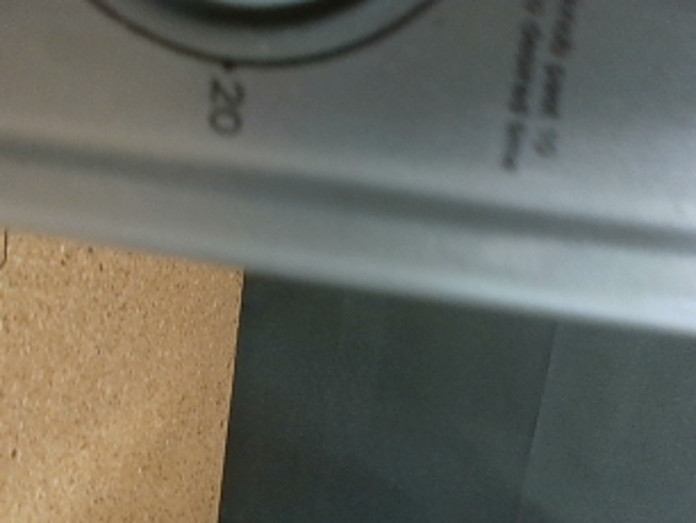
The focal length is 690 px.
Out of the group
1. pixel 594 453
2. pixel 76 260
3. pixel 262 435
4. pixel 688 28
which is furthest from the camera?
pixel 262 435

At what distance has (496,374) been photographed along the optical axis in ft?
1.371

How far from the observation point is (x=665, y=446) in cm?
40.4

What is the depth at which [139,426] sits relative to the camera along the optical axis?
1.082 feet

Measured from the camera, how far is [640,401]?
401 millimetres

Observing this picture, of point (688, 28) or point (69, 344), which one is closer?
point (688, 28)

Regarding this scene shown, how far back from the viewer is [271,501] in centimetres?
47.2

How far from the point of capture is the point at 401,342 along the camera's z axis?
428 millimetres

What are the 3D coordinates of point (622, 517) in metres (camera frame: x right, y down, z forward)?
(0.166, 0.155, 0.421)

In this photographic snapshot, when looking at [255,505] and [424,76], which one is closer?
[424,76]

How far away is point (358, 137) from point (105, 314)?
0.247m

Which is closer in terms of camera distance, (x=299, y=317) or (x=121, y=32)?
(x=121, y=32)

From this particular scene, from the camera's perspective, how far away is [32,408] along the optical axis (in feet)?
0.797

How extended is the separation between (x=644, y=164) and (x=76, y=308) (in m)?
0.240

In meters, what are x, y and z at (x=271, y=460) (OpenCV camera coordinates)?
(-0.051, 0.132, 0.465)

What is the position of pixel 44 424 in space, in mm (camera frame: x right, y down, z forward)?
(-108, 58, 251)

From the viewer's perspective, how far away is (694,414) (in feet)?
1.297

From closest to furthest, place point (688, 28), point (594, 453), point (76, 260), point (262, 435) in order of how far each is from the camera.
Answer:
point (688, 28)
point (76, 260)
point (594, 453)
point (262, 435)

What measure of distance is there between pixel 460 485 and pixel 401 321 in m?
0.112

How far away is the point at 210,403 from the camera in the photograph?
0.424m

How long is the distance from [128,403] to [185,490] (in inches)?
4.56

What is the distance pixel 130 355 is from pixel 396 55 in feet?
0.911

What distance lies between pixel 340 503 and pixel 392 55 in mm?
444
